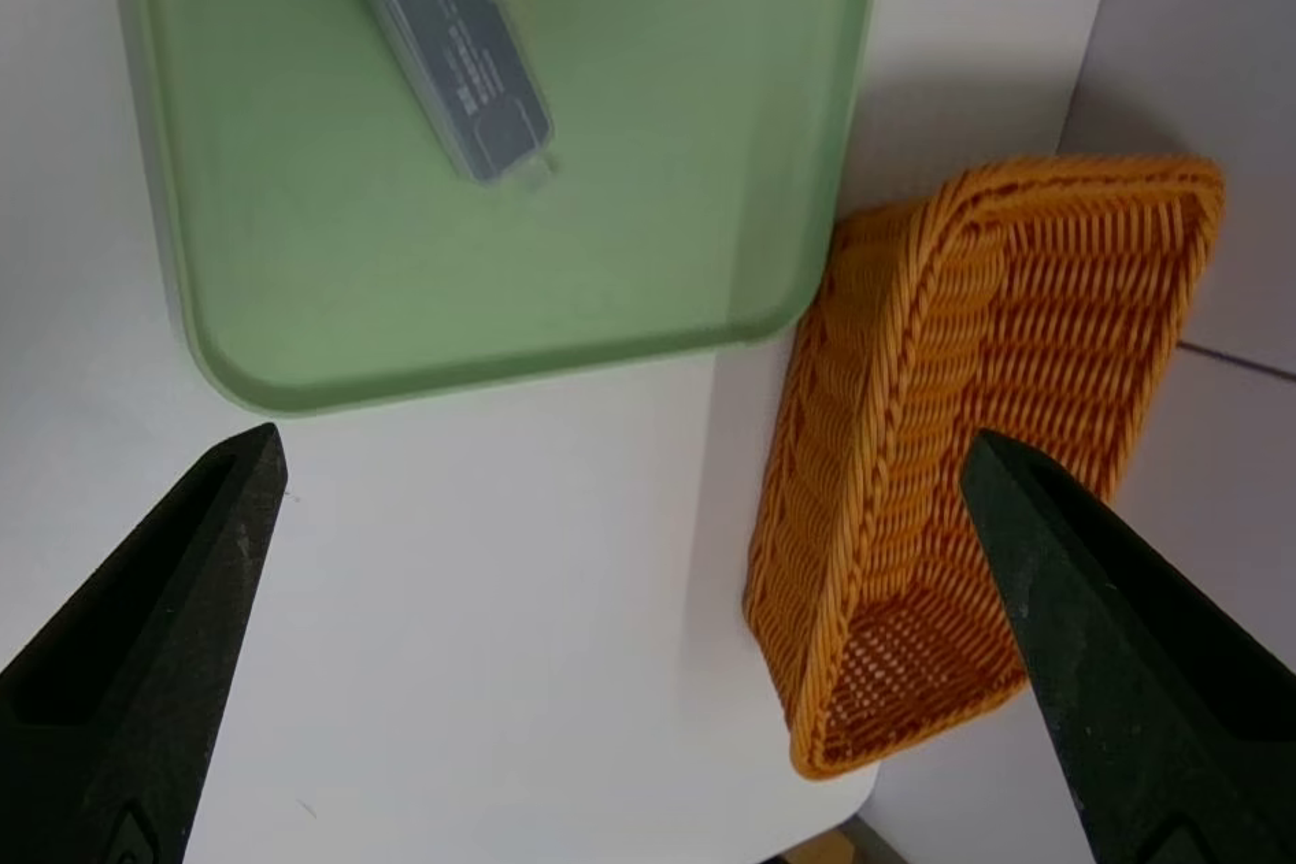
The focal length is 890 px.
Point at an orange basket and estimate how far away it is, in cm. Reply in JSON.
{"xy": [995, 315], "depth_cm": 46.6}
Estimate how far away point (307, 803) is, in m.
0.396
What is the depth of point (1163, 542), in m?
0.444
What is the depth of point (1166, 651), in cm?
8.7
